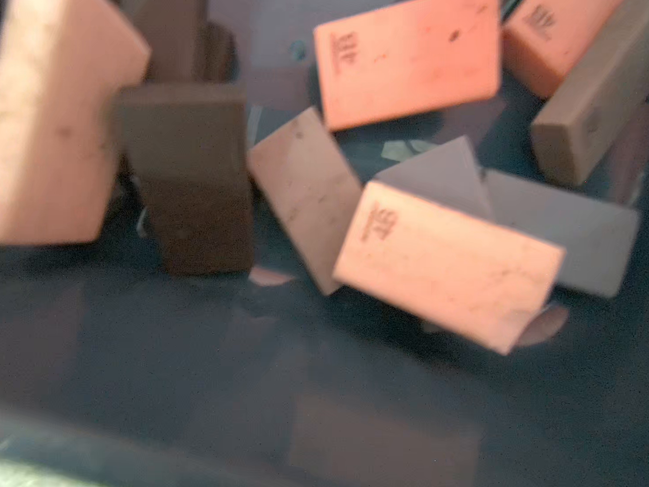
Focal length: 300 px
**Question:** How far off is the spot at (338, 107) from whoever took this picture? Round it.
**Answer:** 8 centimeters

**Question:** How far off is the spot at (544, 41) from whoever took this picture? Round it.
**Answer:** 9 centimeters

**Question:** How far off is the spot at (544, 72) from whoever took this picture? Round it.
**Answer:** 10 centimeters

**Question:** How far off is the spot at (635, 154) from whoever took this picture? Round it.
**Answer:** 11 centimeters

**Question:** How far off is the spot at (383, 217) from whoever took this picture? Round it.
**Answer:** 8 centimeters

